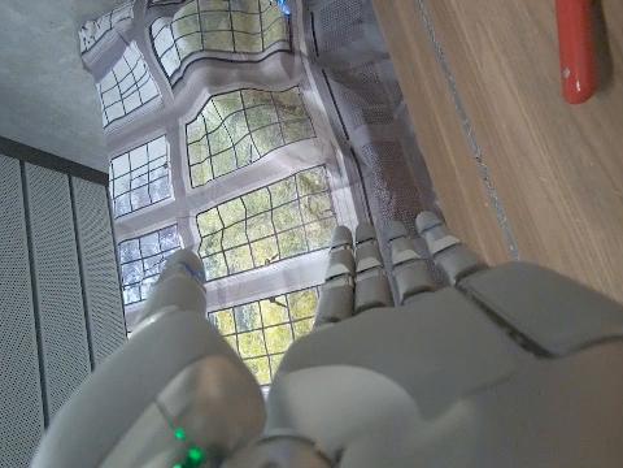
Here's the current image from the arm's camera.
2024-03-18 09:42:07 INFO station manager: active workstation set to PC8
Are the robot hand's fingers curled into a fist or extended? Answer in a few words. Extended, not in a fist
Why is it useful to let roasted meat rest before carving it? Resting helps the meat hold on to its juices when it is cut.
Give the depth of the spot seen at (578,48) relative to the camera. It's about 150 millimeters away.
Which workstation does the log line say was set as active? The active workstation was set to PC8.
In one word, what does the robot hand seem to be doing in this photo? Reaching
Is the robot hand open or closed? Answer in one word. Open
